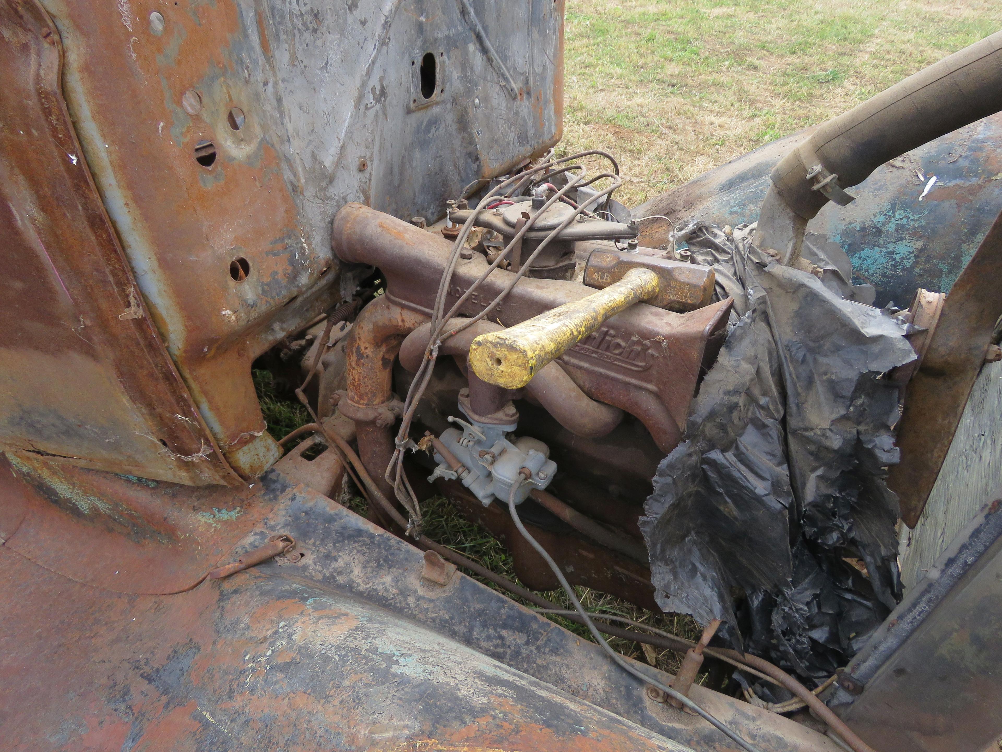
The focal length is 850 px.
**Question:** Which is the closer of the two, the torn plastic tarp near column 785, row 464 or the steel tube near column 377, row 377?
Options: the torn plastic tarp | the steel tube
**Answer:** the torn plastic tarp

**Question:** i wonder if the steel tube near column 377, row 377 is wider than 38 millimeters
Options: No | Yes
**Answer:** Yes

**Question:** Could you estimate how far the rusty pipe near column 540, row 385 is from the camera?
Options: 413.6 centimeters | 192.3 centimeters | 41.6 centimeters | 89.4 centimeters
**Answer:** 89.4 centimeters

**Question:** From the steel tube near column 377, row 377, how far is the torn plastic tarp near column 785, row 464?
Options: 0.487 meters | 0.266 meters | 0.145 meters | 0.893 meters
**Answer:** 0.487 meters

